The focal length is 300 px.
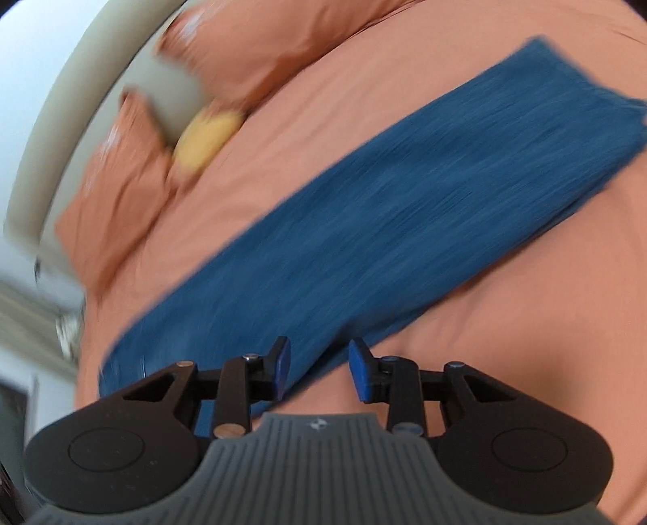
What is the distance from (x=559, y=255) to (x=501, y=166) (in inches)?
2.64

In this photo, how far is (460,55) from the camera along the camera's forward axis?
228 mm

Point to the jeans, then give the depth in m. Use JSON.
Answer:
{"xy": [384, 210], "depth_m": 0.191}

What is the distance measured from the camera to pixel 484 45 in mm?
212

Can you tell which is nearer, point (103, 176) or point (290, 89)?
point (290, 89)

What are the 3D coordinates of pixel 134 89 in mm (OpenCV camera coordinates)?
(-533, -517, 607)

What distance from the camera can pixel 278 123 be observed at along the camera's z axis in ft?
1.324

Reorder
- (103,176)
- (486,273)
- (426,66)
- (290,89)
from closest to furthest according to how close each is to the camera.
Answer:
(486,273) < (426,66) < (290,89) < (103,176)

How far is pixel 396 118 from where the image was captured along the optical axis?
24.3 centimetres

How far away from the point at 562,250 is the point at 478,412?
11.2 centimetres

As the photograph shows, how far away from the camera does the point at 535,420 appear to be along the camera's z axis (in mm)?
51

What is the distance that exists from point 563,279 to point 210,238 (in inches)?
14.86

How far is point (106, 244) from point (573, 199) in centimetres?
92.0

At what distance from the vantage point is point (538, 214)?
0.423ft

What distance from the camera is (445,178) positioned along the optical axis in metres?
0.173

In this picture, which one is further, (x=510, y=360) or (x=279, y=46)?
(x=279, y=46)

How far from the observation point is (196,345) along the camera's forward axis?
0.276 metres

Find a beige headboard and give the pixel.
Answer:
(61, 133)

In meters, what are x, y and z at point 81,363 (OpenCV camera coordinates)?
(-0.783, 0.293, 0.706)
